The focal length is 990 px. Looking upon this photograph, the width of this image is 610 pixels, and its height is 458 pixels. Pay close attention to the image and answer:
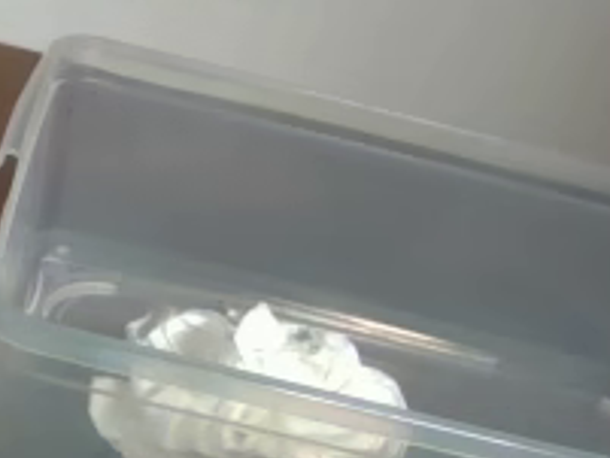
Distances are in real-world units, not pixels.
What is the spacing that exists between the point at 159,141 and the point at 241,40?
0.792 feet

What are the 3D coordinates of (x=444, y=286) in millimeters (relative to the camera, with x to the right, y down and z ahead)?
(58, 25, 451)

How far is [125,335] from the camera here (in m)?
0.388

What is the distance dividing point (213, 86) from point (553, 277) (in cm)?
17.2

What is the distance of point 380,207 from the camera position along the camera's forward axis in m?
0.424

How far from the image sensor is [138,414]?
261 mm

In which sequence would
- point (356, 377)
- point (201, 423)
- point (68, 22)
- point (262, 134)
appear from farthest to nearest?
point (68, 22) → point (262, 134) → point (356, 377) → point (201, 423)

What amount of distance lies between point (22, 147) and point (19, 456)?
0.092 m

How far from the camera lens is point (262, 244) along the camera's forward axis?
0.430m

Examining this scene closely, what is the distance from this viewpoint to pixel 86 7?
0.594m

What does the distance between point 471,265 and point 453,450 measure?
20.6 centimetres

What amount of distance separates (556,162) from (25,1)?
0.334 metres

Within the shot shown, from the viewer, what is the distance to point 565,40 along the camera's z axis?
2.124ft

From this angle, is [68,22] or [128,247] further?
[68,22]

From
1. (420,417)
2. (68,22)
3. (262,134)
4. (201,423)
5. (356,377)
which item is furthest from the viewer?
(68,22)

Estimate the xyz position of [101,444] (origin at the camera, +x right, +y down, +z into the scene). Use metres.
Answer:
(-0.057, 0.060, 0.272)

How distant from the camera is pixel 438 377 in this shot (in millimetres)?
439

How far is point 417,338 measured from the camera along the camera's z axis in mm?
458

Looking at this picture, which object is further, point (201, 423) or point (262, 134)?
point (262, 134)

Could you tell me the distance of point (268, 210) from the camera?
1.378 ft

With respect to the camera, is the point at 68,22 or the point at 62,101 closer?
the point at 62,101

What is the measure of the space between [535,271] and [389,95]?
232mm

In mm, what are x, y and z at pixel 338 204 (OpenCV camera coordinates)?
(12, -10, 421)
